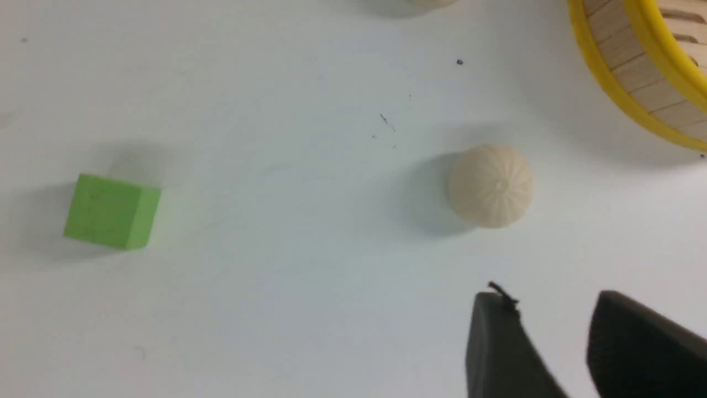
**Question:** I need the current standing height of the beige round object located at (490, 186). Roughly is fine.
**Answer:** 4 cm.

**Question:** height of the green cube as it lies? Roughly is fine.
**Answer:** 4 cm.

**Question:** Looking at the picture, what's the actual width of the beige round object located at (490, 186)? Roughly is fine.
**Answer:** 5 cm.

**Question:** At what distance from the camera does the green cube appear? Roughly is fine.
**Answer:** 28 cm.

